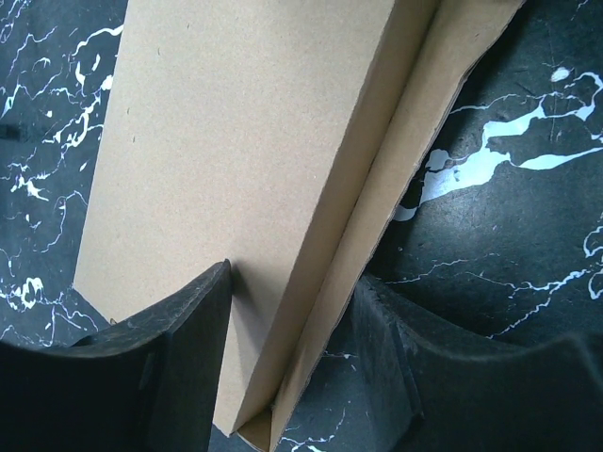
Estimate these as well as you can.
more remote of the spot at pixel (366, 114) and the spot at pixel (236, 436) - The spot at pixel (236, 436).
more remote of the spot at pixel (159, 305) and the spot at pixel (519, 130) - The spot at pixel (519, 130).
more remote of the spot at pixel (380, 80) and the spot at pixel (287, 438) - The spot at pixel (287, 438).
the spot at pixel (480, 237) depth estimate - 5in.
